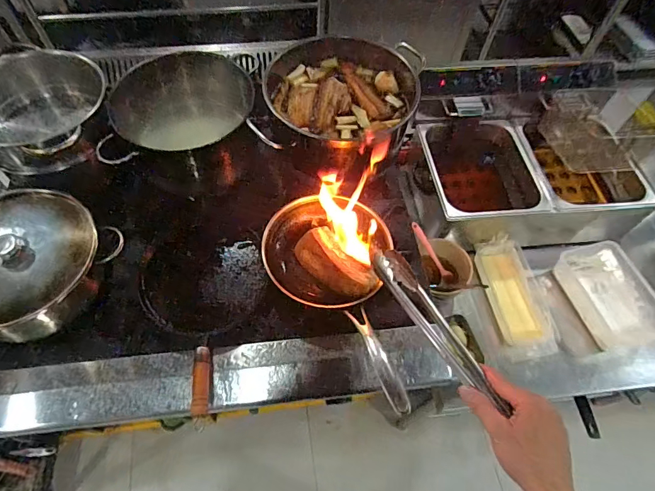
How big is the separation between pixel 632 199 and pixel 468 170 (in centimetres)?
38.9

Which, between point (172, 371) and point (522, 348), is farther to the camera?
point (522, 348)

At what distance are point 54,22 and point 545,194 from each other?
182.1 cm

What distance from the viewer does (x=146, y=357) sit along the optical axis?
2.355 ft

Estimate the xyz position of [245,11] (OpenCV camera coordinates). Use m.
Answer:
(-0.357, -1.018, 1.755)

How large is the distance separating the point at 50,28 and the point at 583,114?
186.7 cm

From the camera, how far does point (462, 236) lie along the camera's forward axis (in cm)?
105.2

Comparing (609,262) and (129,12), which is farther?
(129,12)

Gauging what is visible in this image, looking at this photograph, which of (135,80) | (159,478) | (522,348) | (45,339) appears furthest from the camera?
(159,478)

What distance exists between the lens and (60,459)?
120.3 cm

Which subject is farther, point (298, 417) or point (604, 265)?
point (298, 417)

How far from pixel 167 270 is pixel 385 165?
0.51m

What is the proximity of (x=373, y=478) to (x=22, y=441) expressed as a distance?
3.384ft

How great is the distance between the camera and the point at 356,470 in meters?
1.32

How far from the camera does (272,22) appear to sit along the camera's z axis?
1762 millimetres

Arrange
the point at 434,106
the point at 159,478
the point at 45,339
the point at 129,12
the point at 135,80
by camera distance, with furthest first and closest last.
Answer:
the point at 129,12 > the point at 159,478 > the point at 434,106 > the point at 135,80 > the point at 45,339

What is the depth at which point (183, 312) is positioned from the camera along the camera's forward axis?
0.75 meters

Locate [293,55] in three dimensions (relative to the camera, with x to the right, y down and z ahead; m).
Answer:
(-0.076, -0.419, 0.897)

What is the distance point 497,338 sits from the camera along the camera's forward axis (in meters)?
0.98

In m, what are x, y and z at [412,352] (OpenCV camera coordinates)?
(0.154, 0.196, 0.756)

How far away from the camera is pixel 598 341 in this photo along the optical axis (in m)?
0.97

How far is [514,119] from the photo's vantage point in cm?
112.6

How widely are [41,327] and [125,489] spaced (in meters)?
0.84
